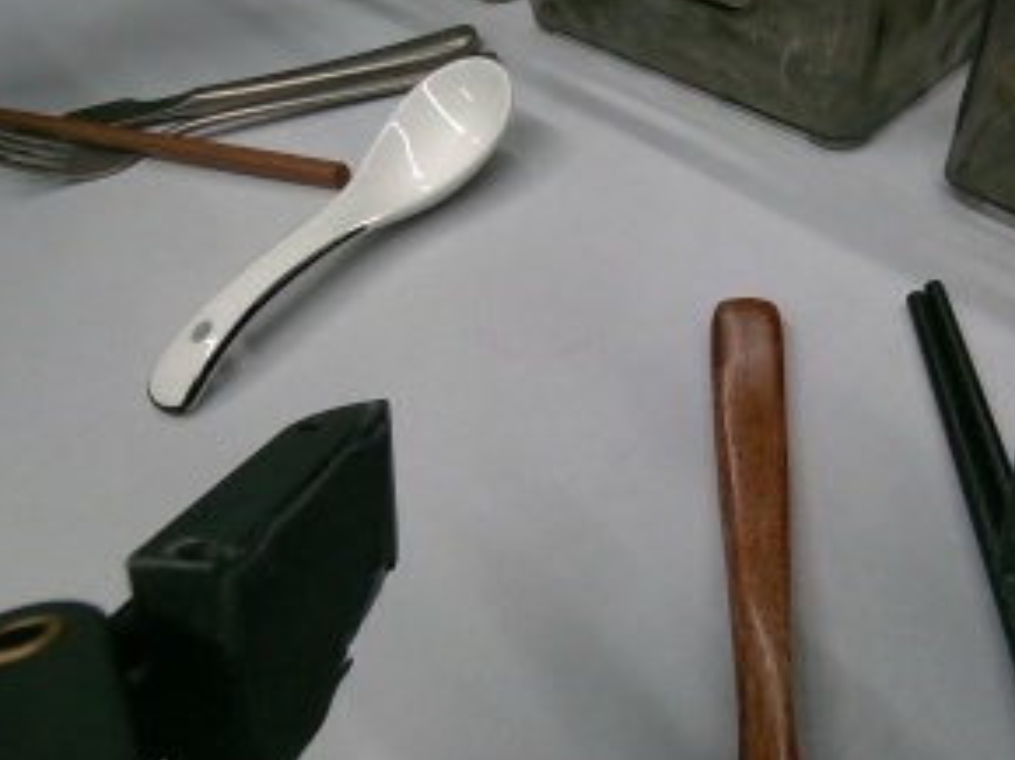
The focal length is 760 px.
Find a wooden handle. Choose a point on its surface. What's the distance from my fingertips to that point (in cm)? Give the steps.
Where the fingertips would meet: pixel (682, 441), depth: about 11.2 cm
Wooden handle: pixel (743, 323), depth: about 16.9 cm
Ahead = object depth - fingertip depth = 16.9 - 11.2 = 5.7 cm
Right of the fingertips: about 1.8 cm
Down from the fingertips: about -2.2 cm
Straight-line distance = sqrt(ahead^2 + right^2 + down^2) = sqrt(5.7^2 + 1.8^2 + (-2.2)^2) = 6.4 cm
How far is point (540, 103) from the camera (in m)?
0.254
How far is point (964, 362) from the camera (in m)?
0.159
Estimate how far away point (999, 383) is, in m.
0.158
